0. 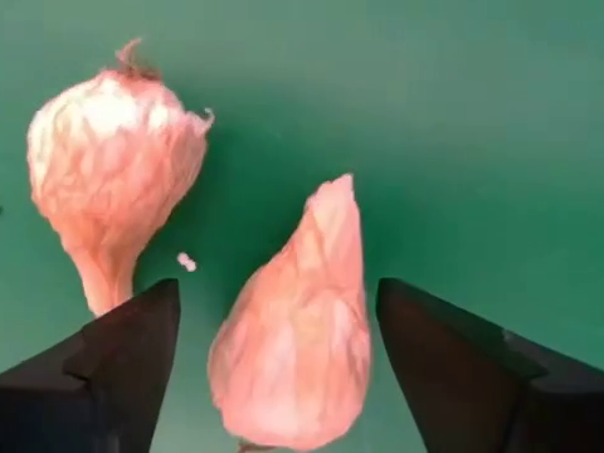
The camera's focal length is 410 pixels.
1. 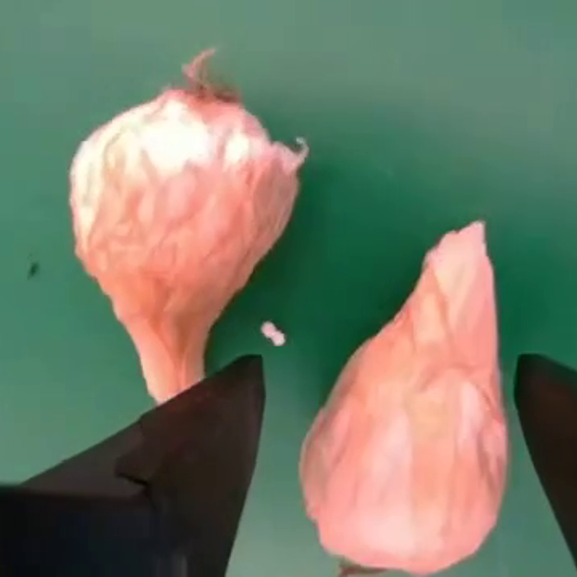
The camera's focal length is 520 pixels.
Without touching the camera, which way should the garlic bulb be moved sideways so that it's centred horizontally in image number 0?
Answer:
right
